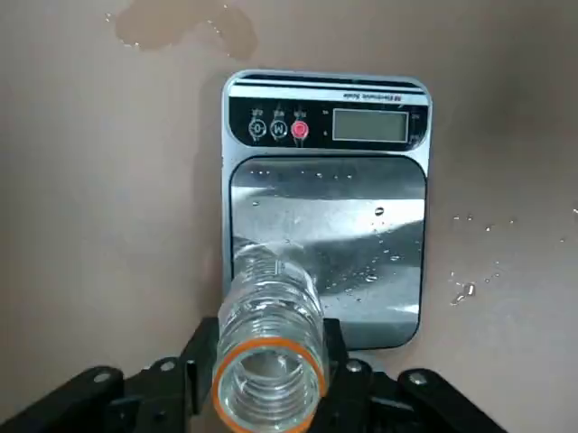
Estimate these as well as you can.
I want to know how far the grey-green screen seen at 370,124 is from the camera. A rough figure will do.
0.24m
If I'm looking through this camera, how far away is the electronic balance seen at 380,244? A rough figure will do.
0.24m
Could you estimate how far the point at 239,152 is from the camera? A rough figure will do.
0.24m
